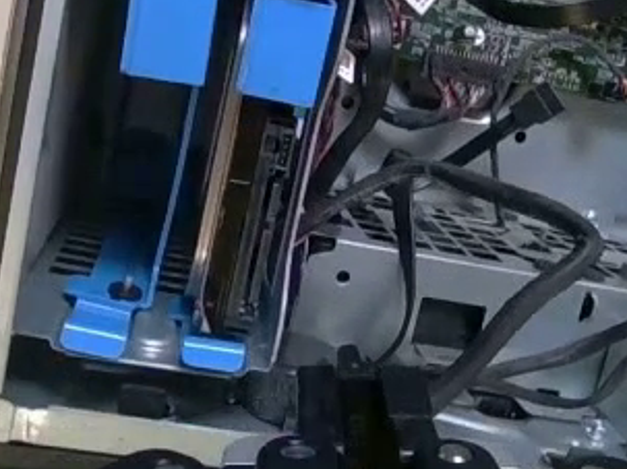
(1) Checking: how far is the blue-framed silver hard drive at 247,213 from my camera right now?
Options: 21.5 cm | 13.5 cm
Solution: 21.5 cm
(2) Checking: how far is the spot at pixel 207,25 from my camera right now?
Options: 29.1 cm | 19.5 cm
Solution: 19.5 cm
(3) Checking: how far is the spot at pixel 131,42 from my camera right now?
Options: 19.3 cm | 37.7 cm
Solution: 19.3 cm
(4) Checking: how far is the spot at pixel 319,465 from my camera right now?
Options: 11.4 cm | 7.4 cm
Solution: 11.4 cm
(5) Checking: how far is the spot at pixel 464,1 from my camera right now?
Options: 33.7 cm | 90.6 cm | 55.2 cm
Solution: 33.7 cm
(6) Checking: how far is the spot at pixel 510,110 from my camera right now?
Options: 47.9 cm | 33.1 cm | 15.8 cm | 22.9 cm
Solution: 33.1 cm
